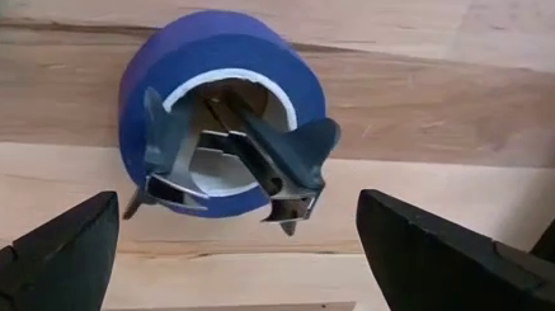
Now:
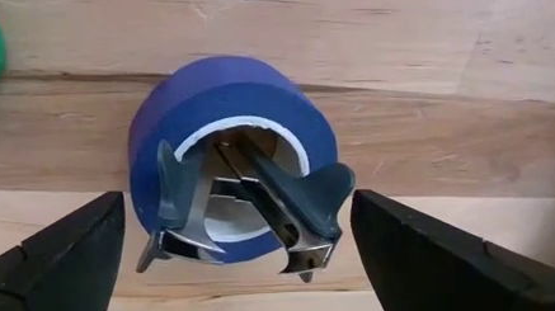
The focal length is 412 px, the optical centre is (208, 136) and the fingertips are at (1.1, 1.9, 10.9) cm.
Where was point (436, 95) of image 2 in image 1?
[427, 60]
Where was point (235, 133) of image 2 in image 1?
[225, 89]
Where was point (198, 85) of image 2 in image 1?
[188, 37]
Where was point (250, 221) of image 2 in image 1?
[238, 177]
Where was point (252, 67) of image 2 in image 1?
[243, 22]
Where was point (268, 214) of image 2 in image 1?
[255, 170]
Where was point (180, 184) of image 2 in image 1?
[167, 133]
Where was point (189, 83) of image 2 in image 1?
[179, 35]
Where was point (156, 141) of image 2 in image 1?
[144, 88]
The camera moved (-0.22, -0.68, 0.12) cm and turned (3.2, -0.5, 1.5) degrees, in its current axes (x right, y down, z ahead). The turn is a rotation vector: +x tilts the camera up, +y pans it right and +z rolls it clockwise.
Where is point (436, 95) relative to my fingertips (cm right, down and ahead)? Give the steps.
Same point in image 1: (427, 60)
Lens distortion: small, but the parallax is too slight for a reliable depth
Depth by eye: about 14.6 cm
Right of the camera = (x - centre x) * depth / focal length = (436 - 208) * 14.6 / 412 = 8.1 cm
Down from the camera = (y - centre y) * depth / focal length = (95 - 136) * 14.6 / 412 = -1.5 cm
From the fingertips = (right, down, depth) - fingertips = (8.1, -1.5, 14.6) - (1.1, 1.9, 10.9) = (7.0, -3.4, 3.7) cm
If I closed now, would that point be between the fingertips? no
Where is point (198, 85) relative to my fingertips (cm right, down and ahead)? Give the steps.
Same point in image 1: (188, 37)
Lens distortion: small
Corrected for the turn = (188, 37) rotated by (-3.2, 0.5, -1.5) degrees = (190, 62)
Shift in y = 62 - 85 = -23 px
Pixels from centre = 62 - 136 = -74 px
Depth = (focal length * move down - pixels from centre * move ahead) / shift = (412 * (-0.68) - (-74) * 0.12) / (-23) = (-280.16 - (-8.88)) / (-23) = -271.28 / (-23) = 11.8 cm
Right of the camera = (x - centre x) * depth / focal length = (198 - 208) * 11.8 / 412 = -0.3 cm
Down from the camera = (y - centre y) * depth / focal length = (85 - 136) * 11.8 / 412 = -1.5 cm
From the fingertips = (right, down, depth) - fingertips = (-0.3, -1.5, 11.8) - (1.1, 1.9, 10.9) = (-1.4, -3.4, 0.9) cm
If I closed now, would that point be between the fingertips? no
